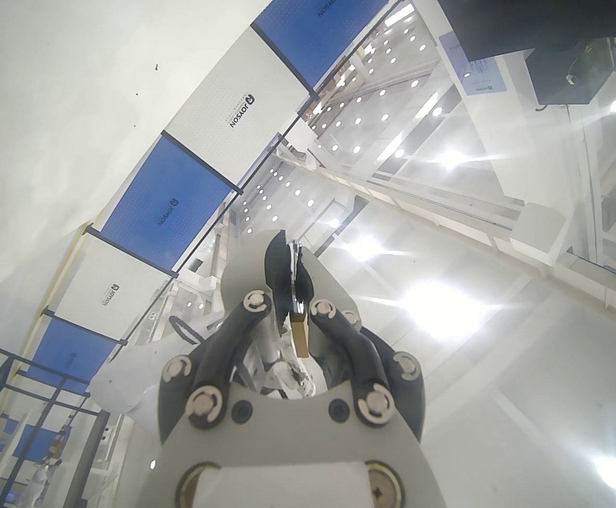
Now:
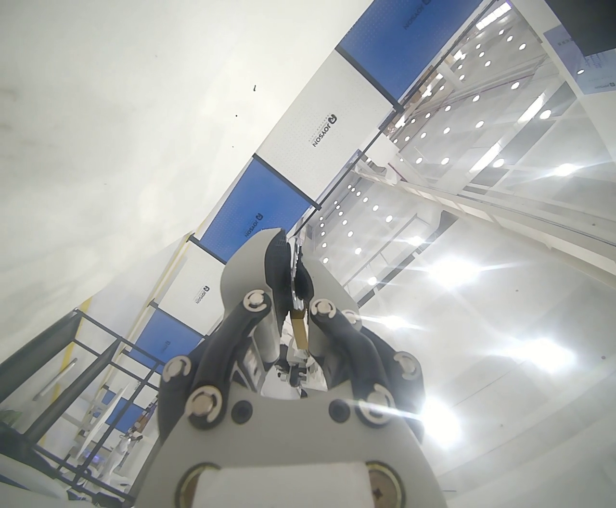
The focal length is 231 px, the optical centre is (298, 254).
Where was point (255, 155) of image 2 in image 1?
[164, 132]
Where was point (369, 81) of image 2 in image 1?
[286, 64]
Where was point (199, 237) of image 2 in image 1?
[99, 228]
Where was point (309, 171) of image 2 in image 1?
[228, 153]
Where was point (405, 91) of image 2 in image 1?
[321, 78]
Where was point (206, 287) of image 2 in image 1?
[114, 286]
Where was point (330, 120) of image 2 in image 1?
[247, 100]
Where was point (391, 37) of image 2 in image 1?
[307, 22]
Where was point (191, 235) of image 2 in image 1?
[88, 226]
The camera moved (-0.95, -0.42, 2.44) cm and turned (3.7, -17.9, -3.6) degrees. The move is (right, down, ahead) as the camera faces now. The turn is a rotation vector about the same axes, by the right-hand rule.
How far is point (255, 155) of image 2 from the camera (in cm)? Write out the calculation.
Match in image 1: (164, 132)
Lens distortion: small
Without the rotation = (164, 132) rotated by (-3.7, 17.9, 3.6) degrees = (256, 158)
Parallax in y = 158 - 155 = 3 px, too small to triangulate
Estimated depth ≈ 294.1 cm
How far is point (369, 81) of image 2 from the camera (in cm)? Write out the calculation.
Match in image 1: (286, 64)
Lens distortion: too large to triangulate
Estimated depth ≈ 244.7 cm
